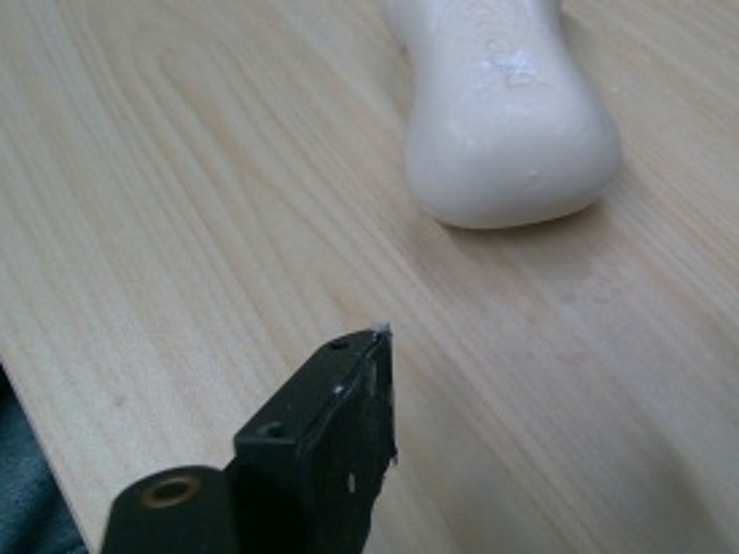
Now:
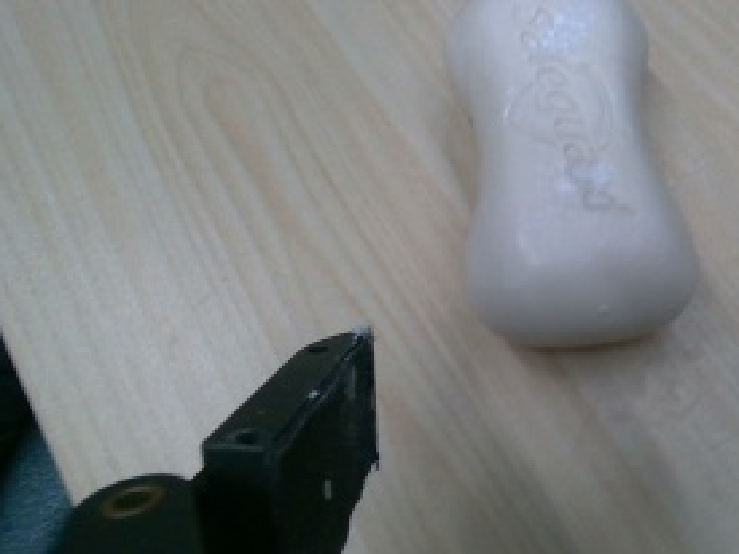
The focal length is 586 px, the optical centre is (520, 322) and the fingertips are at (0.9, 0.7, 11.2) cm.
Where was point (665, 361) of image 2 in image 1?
[605, 245]
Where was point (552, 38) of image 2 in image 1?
out of view
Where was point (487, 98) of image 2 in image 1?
[416, 14]
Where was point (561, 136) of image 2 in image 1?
[483, 35]
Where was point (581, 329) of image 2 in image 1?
[516, 200]
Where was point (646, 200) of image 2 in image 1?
[563, 77]
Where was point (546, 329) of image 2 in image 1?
[483, 202]
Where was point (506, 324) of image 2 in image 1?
[445, 202]
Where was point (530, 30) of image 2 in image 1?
out of view
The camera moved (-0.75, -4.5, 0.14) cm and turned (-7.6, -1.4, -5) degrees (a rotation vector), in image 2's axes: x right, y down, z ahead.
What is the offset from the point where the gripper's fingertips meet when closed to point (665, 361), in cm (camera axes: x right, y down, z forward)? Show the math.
In image 1: (605, 245)
Lens distortion: small
Without the rotation = (605, 245) rotated by (7.6, 1.4, 5) degrees = (632, 172)
Disparity in y = 172 - 361 = -189 px
Pixels from centre = 172 - 322 = -150 px
Depth = (focal length · move down - pixels from centre · move ahead) / disparity = (586 · (-4.5) - (-150) · 0.14) / (-189) = (-2637 - (-21)) / (-189) = -2616 / (-189) = 13.8 cm
Right of the camera = (x - centre x) · depth / focal length = (665 - 520) · 13.8 / 586 = 3.4 cm
Down from the camera = (y - centre y) · depth / focal length = (361 - 322) · 13.8 / 586 = 0.9 cm
From the fingertips = (right, down, depth) - fingertips = (3.4, 0.9, 13.8) - (0.9, 0.7, 11.2) = (2.5, 0.2, 2.6) cm
If I closed now, would that point be between the fingertips? no
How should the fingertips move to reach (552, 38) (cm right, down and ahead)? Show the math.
In image 1: out of view, so can't triangulate
Depth ≈ 13.2 cm
Right of the camera = (x - centre x) · depth / focal length = (552 - 520) · 13.2 / 586 = 0.7 cm
Down from the camera = (y - centre y) · depth / focal length = (38 - 322) · 13.2 / 586 = -6.4 cm
From the fingertips = (right, down, depth) - fingertips = (0.7, -6.4, 13.2) - (0.9, 0.7, 11.2) = (-0.2, -7.1, 2.0) cm
If I closed now, would that point be between the fingertips? no
